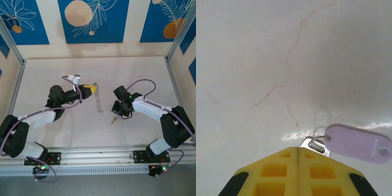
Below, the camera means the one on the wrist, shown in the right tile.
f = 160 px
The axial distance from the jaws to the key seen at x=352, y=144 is 2.5 centimeters.
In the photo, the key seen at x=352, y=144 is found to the right of the gripper.
